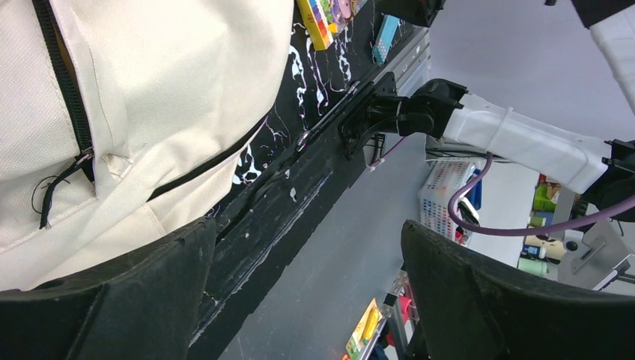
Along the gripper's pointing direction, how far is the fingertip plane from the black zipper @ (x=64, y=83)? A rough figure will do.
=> The axial distance from the jaws to the black zipper @ (x=64, y=83) is 2in.
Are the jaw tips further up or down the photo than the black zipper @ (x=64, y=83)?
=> The jaw tips are further down in the photo.
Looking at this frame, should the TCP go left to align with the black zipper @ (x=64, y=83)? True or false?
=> True.
